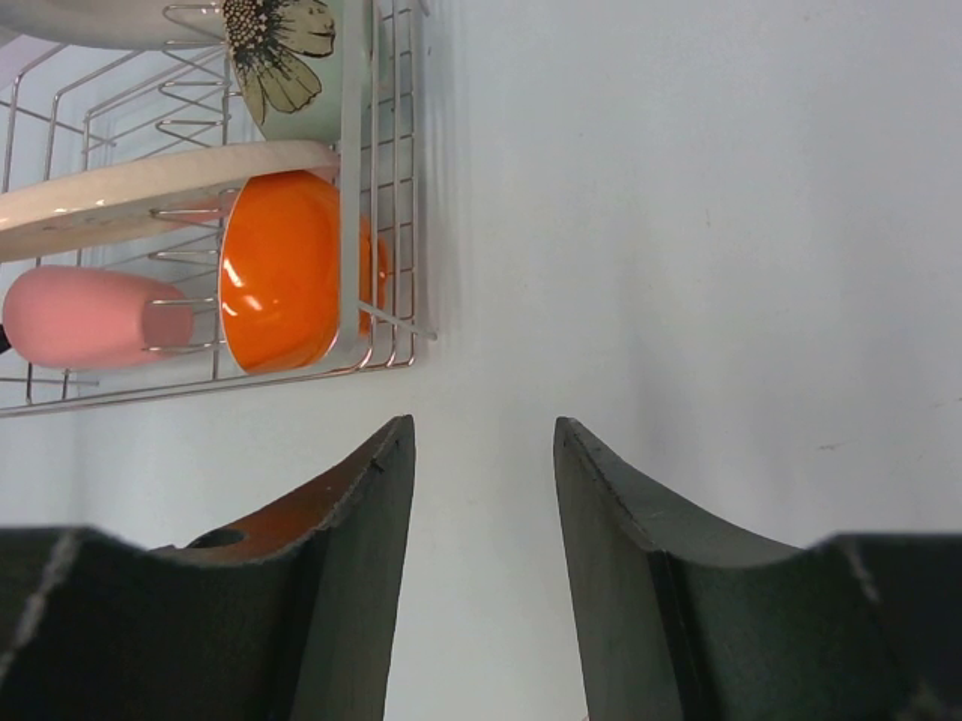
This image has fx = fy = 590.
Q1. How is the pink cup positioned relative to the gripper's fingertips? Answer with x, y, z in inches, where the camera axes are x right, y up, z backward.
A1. (-10.4, 1.8, -9.2)

